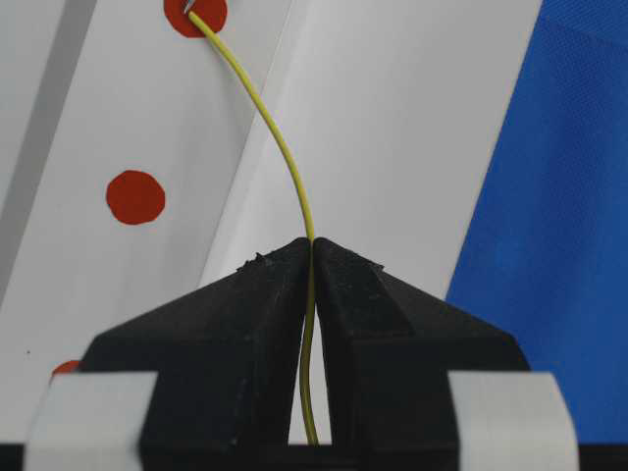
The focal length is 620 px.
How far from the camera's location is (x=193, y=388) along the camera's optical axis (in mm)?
68

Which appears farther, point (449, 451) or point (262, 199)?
point (262, 199)

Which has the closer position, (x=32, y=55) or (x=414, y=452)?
(x=414, y=452)

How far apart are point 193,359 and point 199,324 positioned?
0.01m

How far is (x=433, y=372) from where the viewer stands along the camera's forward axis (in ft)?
0.23

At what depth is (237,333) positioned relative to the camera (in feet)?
0.26

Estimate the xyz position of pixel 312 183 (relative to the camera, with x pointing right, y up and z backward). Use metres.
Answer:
(0.003, 0.016, -0.212)

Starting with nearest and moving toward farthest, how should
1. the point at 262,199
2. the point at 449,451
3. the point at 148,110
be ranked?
the point at 449,451, the point at 148,110, the point at 262,199

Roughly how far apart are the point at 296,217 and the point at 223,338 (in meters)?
0.14

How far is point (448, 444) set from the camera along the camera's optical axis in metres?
0.06

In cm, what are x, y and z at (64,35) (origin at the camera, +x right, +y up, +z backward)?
(-7.2, 5.9, -18.8)

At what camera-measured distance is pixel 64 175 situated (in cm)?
18.5

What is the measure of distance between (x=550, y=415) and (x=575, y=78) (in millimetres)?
196

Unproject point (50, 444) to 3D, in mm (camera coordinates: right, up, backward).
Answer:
(-25, -21, -62)

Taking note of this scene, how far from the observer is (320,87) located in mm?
208

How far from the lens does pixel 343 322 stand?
0.297 feet

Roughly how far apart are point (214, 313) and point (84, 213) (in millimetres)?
112

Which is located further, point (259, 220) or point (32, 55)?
point (259, 220)

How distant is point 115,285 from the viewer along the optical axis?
0.19m

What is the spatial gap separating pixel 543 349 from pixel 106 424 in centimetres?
21.0

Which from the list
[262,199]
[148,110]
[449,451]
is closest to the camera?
[449,451]

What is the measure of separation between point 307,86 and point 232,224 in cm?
5.2

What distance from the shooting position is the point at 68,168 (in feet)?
0.61
